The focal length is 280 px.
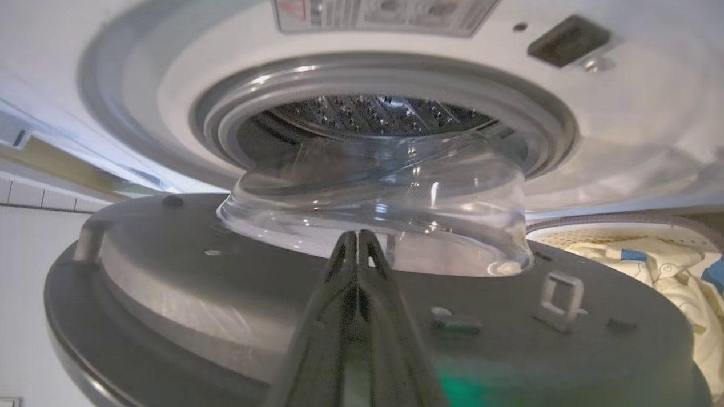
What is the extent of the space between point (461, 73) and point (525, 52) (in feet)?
0.082

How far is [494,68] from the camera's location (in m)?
0.114

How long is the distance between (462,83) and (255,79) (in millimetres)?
98

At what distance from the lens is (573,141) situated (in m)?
0.169

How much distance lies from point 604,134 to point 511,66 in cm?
9.2

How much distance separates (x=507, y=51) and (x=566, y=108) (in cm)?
5.9

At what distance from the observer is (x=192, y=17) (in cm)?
9.9

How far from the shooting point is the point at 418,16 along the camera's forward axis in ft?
0.299

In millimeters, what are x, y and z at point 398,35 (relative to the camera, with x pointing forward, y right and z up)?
(101, 13, 61)

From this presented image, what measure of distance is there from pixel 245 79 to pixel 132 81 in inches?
2.50

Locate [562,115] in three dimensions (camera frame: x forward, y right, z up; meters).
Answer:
(0.142, 0.103, 0.046)

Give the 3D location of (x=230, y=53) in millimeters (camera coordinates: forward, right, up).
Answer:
(118, -56, 65)

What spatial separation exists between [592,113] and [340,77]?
126 mm

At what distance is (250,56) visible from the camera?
0.393ft

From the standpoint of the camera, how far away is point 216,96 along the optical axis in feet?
0.512

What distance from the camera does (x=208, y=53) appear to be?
11.9 cm

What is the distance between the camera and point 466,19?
0.090m

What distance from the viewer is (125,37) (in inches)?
4.31
